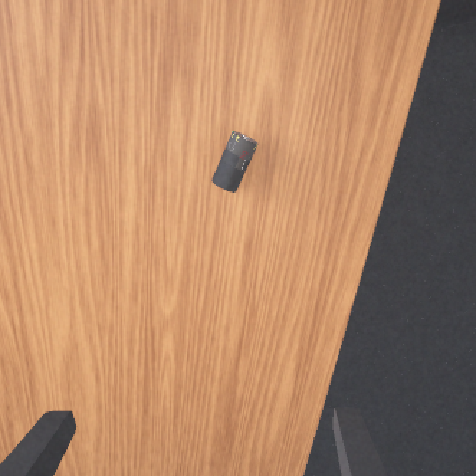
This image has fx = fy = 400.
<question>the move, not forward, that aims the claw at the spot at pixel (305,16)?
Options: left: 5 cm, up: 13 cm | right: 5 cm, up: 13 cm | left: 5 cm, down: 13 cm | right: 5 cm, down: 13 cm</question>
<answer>right: 5 cm, up: 13 cm</answer>
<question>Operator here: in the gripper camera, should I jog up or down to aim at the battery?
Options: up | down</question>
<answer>up</answer>
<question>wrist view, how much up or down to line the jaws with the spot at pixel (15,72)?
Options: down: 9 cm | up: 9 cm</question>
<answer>up: 9 cm</answer>
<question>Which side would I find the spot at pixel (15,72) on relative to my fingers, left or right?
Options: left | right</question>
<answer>left</answer>
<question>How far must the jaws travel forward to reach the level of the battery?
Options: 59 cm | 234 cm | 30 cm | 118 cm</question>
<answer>30 cm</answer>
